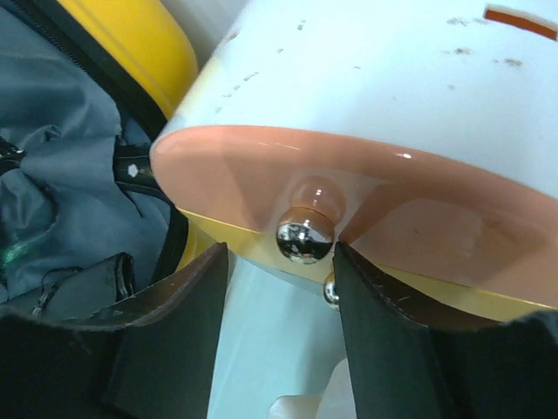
How far apart are the point at (x=305, y=348) and the point at (x=447, y=51) in real space, point to point?
A. 22.4 in
B. 2.8 in
C. 11.2 in
D. 5.6 in
Answer: C.
How far from the camera would you say the point at (x=262, y=102) is?
A. 4.0 in
B. 6.2 in
Answer: A.
From where the camera is, is the point at (x=418, y=163) the more distant one compared to the point at (x=305, y=348)?
A. No
B. Yes
Answer: A.
Assess if the point at (x=447, y=51) is at a larger distance from the camera than the point at (x=130, y=159).
A. Yes
B. No
Answer: B.
Is the point at (x=340, y=58) less than 5 in out from the lens?
A. Yes
B. No
Answer: A.
